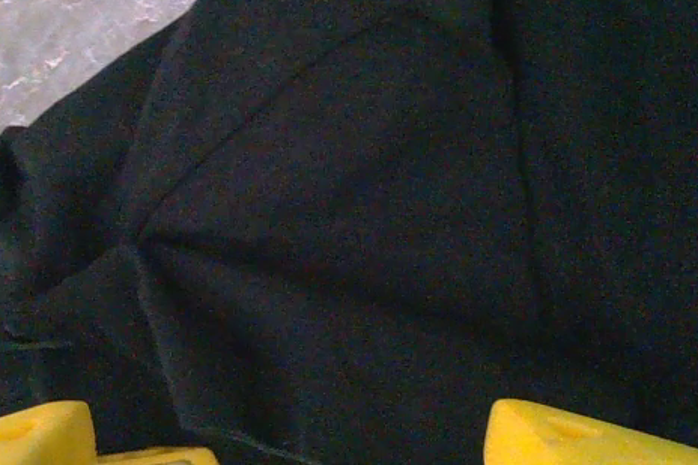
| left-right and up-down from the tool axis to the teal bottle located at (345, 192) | Not in view |
